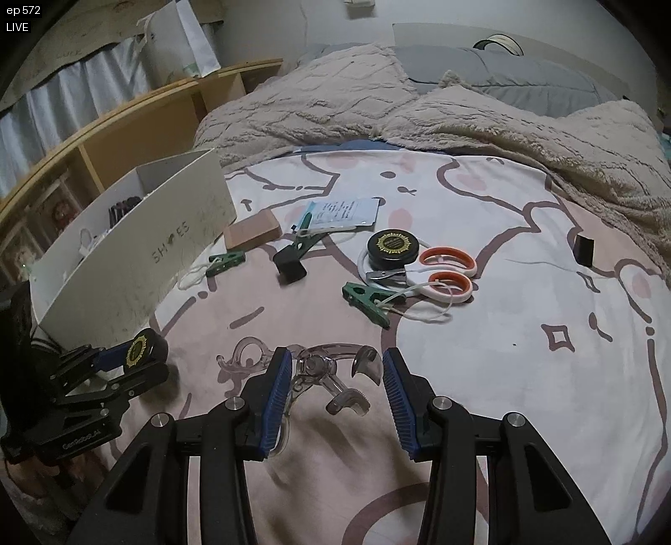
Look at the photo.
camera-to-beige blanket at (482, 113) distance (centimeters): 35.3
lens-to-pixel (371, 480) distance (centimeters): 11.7
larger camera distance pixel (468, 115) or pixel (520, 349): pixel (468, 115)
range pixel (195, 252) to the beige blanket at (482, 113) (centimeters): 54.8
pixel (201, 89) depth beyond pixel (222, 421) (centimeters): 70.9
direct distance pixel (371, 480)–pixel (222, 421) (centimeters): 10.2
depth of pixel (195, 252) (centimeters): 30.1
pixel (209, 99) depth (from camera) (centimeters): 81.6
